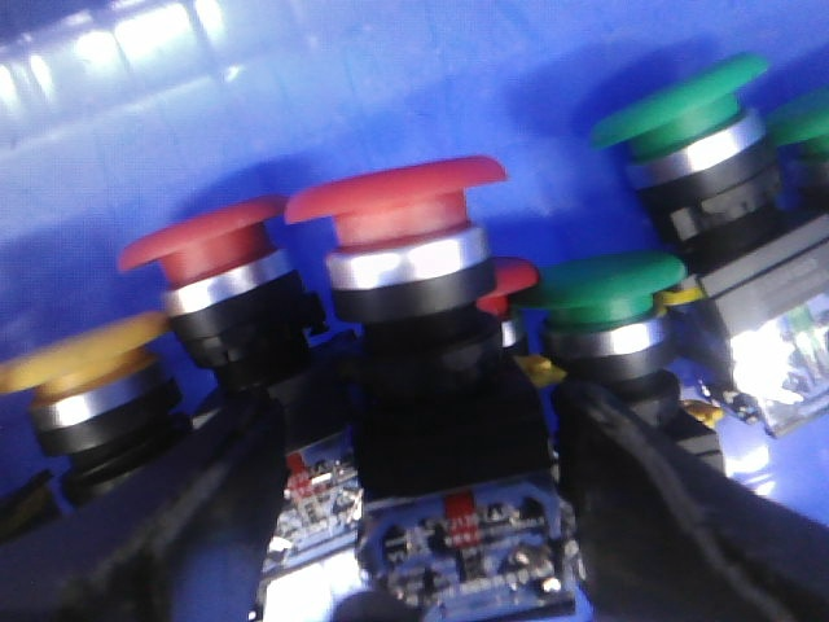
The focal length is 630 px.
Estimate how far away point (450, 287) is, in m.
0.102
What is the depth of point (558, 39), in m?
0.161
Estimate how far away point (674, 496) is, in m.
0.079
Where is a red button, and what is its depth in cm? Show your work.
Pixel: (209, 245)
Edge pixels: (196, 216), (215, 274)
Size in pixels = √((215 − 196)² + (274 − 216)²) = 61 px
True size ≈ 1.3 cm
Distance = focal length × true size ÷ size in pixels = 630 × 1.3 ÷ 61 = 13.4 cm
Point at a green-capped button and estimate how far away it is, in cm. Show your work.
Pixel: (697, 106)
Edge pixels: (672, 86), (698, 139)
Size in pixels = √((698 − 672)² + (139 − 86)²) = 59 px
True size ≈ 1.3 cm
Distance = focal length × true size ÷ size in pixels = 630 × 1.3 ÷ 59 = 13.9 cm
